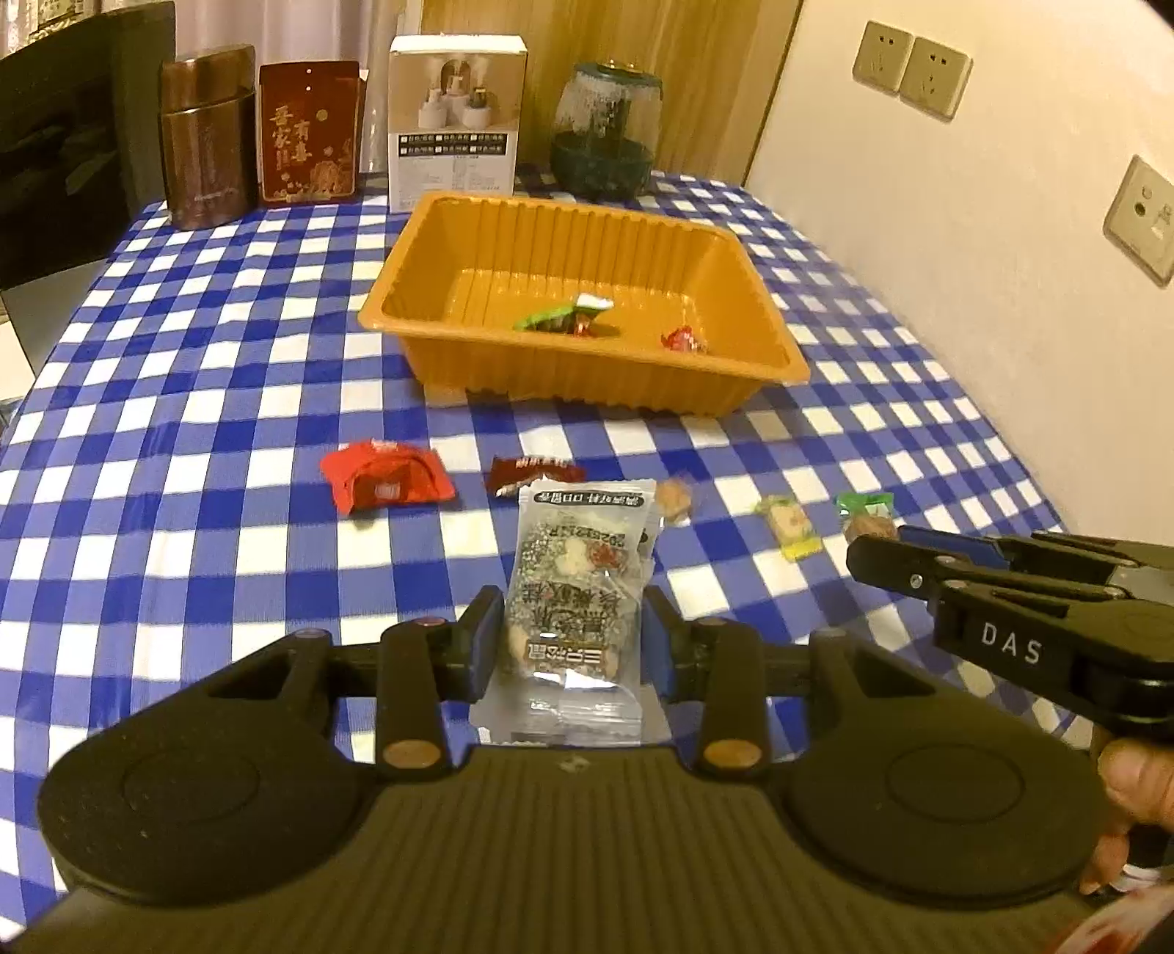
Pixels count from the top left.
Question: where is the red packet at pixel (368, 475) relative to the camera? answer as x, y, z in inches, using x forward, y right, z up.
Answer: [10.5, -4.1, -0.2]

